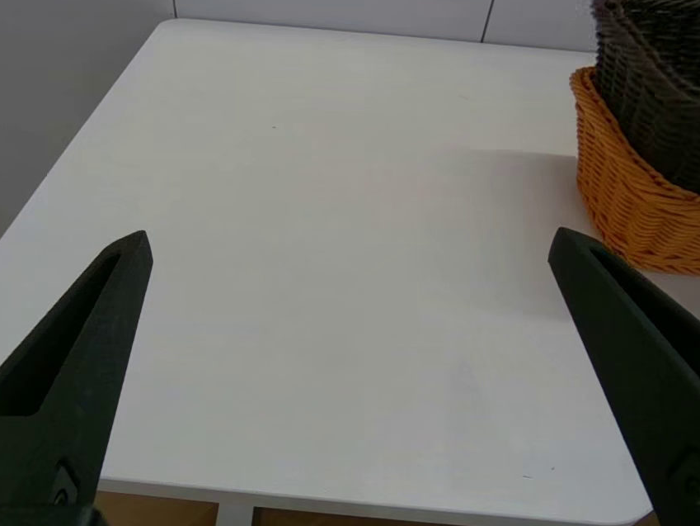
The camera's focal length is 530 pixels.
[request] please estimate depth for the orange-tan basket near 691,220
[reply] 37.0 cm
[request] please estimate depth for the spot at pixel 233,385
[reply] 30.8 cm
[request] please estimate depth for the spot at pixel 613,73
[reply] 42.1 cm
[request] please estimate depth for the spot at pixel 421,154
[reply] 50.5 cm
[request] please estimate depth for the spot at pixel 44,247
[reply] 36.6 cm
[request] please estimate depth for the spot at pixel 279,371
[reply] 31.8 cm
